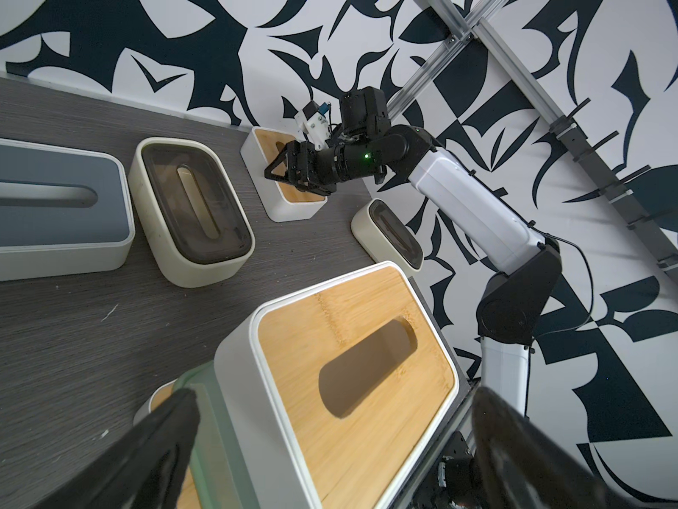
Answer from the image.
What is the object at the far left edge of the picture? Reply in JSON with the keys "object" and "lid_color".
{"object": "tissue box", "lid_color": "blue-grey"}
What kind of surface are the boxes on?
A dark wood-grain tabletop
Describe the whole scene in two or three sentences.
Several rectangular boxes with slotted lids sit on a dark table, some with wooden lids and others with grey or translucent brown ones. A white and black robot arm reaches in from the right, with its gripper near one of the boxes at the back. Behind it is a backdrop with a bold black and white pattern, and blurry dark gripper fingers show at the bottom of the view.
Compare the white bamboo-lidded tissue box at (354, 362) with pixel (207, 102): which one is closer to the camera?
The white bamboo-lidded tissue box at (354, 362) is closer.
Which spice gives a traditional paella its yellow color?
Saffron
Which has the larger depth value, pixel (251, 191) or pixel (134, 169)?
It's pixel (251, 191).
